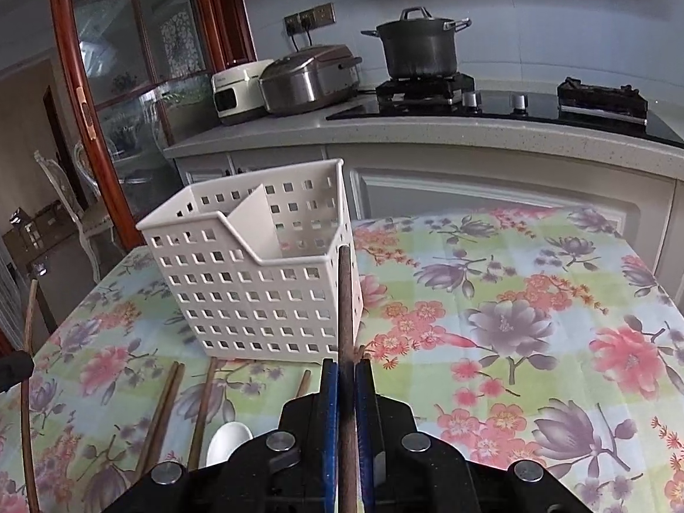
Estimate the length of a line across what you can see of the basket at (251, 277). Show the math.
Real size ≈ 16.2 cm
Opposite edges: (237, 175), (263, 360)
Size in the image = √((263 - 237)² + (360 - 175)²) = 187 px
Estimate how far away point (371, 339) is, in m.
0.318
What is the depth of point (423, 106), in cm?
77.6
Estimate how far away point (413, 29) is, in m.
0.703
